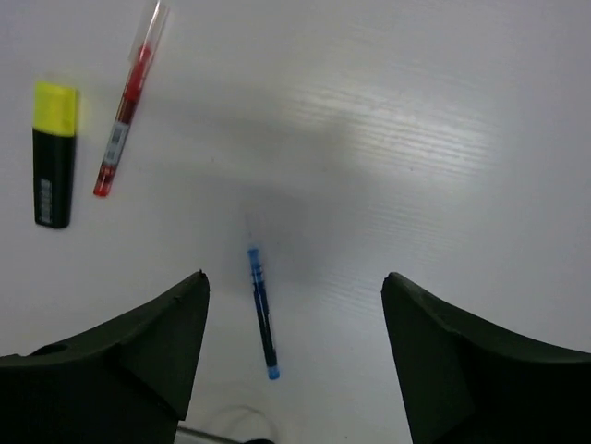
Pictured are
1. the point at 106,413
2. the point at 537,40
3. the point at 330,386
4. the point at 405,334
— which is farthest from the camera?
the point at 330,386

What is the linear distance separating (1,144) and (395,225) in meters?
0.298

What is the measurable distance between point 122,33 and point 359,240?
21.6cm

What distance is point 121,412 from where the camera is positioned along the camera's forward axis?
0.246 ft

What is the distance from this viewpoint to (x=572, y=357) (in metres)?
0.060

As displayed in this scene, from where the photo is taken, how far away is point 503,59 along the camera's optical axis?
0.228 metres

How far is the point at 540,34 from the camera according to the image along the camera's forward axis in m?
0.223

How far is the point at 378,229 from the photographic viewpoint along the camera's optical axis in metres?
0.262

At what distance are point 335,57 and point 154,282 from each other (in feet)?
0.699

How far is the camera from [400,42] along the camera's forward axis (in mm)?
230

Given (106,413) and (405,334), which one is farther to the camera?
(405,334)

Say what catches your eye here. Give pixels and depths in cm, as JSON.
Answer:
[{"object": "blue pen", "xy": [263, 310], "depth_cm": 28.1}, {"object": "red pen", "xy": [125, 103], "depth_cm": 25.0}, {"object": "yellow highlighter", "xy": [54, 153], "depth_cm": 25.3}]

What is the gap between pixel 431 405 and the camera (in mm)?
96

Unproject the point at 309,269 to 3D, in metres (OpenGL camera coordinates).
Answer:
(0.006, -0.032, -0.273)

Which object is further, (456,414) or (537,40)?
(537,40)

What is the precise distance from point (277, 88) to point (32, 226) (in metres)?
0.220

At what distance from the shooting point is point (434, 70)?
0.233 m

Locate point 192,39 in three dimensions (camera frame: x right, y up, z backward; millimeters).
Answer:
(-73, 124, -240)
